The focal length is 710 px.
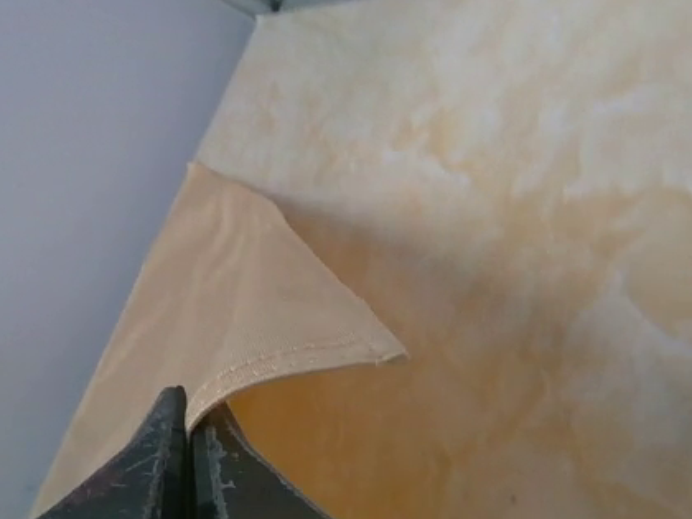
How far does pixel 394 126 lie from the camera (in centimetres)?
30.8

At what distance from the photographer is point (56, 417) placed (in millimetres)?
659

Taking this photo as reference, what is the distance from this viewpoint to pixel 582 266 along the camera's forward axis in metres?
0.192

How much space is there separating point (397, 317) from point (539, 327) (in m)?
0.063

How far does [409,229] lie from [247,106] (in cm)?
27.9

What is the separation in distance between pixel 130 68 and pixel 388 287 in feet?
1.430

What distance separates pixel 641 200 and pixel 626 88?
37 millimetres

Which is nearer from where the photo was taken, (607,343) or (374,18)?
(607,343)

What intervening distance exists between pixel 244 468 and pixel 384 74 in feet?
0.876

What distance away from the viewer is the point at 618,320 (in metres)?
0.175

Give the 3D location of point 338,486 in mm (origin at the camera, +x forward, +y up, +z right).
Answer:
(235, -75, -3)

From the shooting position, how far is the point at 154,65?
0.613 meters

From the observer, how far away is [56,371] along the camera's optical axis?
647mm

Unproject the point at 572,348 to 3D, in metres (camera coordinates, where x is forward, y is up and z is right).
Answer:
(0.183, -0.022, 0.053)

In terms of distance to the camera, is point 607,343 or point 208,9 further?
point 208,9

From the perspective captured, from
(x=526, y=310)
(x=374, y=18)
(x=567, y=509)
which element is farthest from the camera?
(x=374, y=18)

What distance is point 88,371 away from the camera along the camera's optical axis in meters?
0.658

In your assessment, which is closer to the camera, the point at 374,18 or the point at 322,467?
the point at 322,467

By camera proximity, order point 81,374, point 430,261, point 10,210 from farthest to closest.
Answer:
point 81,374 → point 10,210 → point 430,261

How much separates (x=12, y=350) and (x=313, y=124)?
0.410 metres

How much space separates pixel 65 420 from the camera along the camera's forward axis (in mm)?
663

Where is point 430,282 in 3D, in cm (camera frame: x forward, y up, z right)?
(24.2, -0.8, 2.6)

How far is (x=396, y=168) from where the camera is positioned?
0.291 metres
